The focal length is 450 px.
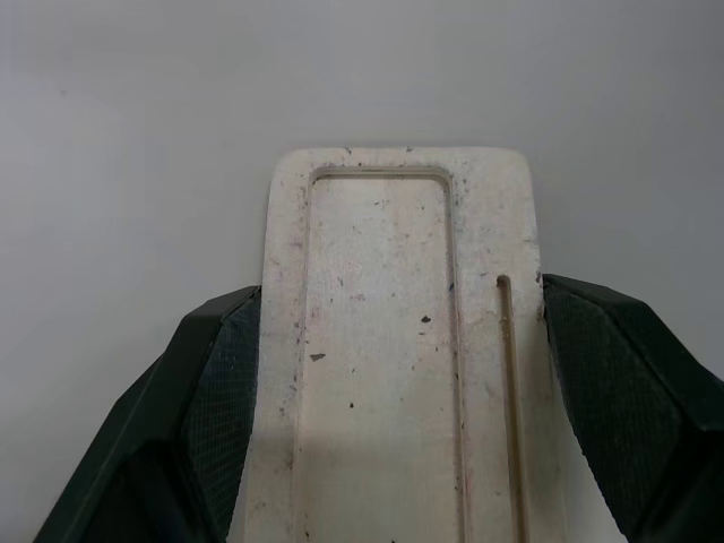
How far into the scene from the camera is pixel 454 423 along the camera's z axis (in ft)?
0.297

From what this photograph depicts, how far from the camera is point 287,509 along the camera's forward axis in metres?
0.084

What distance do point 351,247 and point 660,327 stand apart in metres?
0.061

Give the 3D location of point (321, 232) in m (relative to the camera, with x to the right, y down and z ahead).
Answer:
(-0.010, -0.009, 0.103)

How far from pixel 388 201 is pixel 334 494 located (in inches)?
2.52

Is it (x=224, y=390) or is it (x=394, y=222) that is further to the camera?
(x=394, y=222)

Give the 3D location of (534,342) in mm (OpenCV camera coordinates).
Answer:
(35, 14, 92)

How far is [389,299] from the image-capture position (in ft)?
0.326

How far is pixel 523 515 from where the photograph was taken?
3.25 inches

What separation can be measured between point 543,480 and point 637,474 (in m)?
0.022

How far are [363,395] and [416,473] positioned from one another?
0.018m

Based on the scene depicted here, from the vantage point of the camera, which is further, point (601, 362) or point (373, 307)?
point (373, 307)

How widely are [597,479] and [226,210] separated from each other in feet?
0.299

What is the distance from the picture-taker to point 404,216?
0.104m

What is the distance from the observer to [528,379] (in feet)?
0.294

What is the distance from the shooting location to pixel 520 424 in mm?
87

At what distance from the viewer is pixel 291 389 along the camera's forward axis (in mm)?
92

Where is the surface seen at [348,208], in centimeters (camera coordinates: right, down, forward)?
(-0.4, -1.5, 10.5)

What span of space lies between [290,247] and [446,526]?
65mm

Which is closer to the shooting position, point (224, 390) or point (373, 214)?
point (224, 390)

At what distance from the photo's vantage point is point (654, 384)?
2.49 inches
